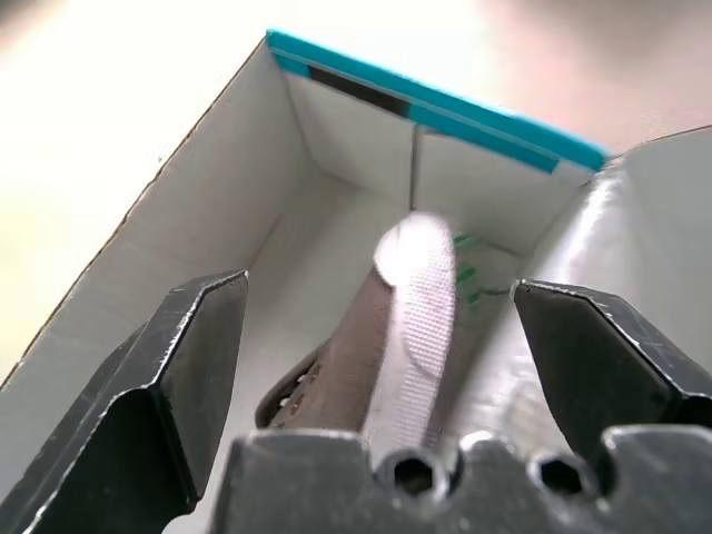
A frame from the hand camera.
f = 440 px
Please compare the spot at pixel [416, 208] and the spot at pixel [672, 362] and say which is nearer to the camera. The spot at pixel [672, 362]
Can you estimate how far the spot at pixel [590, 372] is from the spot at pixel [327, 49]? 0.143 meters
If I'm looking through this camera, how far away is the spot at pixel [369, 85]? 0.169 meters
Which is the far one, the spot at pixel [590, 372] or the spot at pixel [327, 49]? The spot at pixel [327, 49]
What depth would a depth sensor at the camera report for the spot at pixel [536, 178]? 0.162 meters
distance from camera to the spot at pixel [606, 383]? 0.071 meters
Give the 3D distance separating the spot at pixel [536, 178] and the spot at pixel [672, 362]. 0.112 meters
